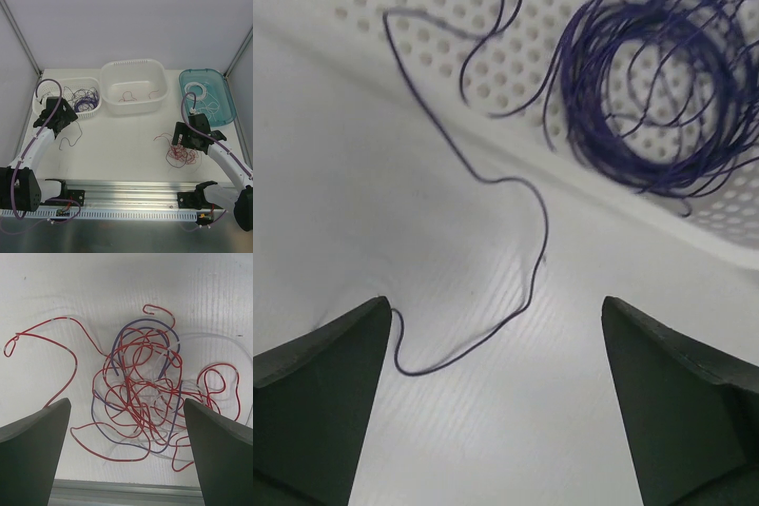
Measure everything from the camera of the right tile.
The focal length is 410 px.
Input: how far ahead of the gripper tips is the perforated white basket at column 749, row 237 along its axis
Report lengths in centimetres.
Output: 6.6
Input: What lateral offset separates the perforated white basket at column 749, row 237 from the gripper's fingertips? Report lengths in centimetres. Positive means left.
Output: -14.0
